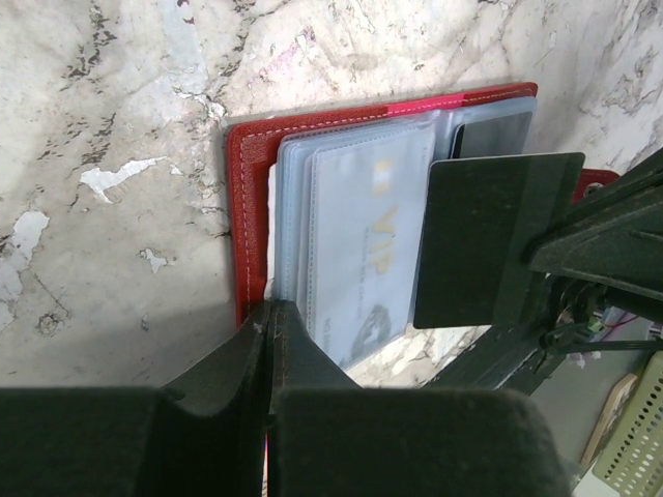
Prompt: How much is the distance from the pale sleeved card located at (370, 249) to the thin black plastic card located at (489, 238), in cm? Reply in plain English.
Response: The Euclidean distance from the pale sleeved card located at (370, 249) to the thin black plastic card located at (489, 238) measures 5.4 cm.

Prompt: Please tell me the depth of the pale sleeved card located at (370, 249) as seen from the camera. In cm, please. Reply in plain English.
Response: The pale sleeved card located at (370, 249) has a depth from the camera of 15.8 cm.

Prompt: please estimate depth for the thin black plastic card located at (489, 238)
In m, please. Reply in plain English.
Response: The depth of the thin black plastic card located at (489, 238) is 0.182 m.

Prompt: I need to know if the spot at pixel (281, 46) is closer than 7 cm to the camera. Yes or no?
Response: no

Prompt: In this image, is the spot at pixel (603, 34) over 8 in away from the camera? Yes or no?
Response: yes

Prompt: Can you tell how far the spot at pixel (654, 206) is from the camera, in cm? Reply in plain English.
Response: The spot at pixel (654, 206) appears at a camera distance of 16.5 cm.

